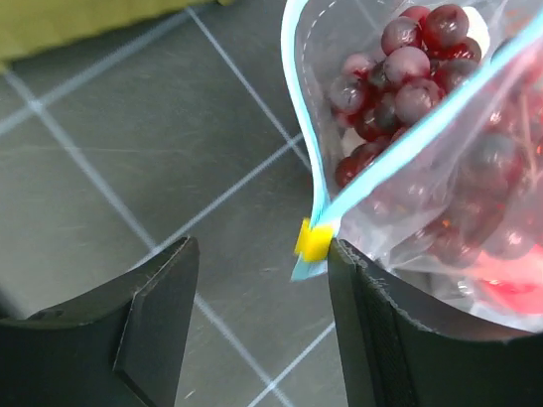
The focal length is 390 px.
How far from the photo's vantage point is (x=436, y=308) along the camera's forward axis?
0.087 meters

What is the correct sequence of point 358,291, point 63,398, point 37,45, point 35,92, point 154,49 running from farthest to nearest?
point 154,49 → point 35,92 → point 37,45 → point 358,291 → point 63,398

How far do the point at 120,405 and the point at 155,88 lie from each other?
0.194 meters

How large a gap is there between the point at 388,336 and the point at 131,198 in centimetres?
18.0

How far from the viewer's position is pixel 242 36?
25.0 cm

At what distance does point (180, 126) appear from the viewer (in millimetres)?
233

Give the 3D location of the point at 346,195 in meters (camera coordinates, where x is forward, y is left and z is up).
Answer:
(0.144, -0.028, 0.003)

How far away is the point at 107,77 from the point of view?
8.81 inches

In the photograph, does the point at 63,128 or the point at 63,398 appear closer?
the point at 63,398

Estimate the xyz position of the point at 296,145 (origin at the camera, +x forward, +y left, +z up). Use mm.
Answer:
(254, -16, 38)

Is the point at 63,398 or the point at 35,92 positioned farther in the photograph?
the point at 35,92

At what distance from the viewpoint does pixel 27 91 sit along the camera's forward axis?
211 millimetres

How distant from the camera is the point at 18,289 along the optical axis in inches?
7.93

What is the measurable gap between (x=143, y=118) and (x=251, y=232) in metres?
0.094

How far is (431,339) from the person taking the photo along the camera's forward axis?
6.1 centimetres

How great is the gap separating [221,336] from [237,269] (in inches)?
1.58

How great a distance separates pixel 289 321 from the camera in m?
0.242

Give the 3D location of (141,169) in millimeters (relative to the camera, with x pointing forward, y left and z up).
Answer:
(225, 75, 20)

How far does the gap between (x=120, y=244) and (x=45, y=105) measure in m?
0.088

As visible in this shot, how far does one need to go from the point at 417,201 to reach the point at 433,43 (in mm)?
80

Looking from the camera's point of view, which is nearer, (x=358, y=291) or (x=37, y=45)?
(x=358, y=291)

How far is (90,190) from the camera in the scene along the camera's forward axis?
0.216m

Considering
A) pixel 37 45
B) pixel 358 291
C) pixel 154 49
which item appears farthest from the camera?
pixel 154 49
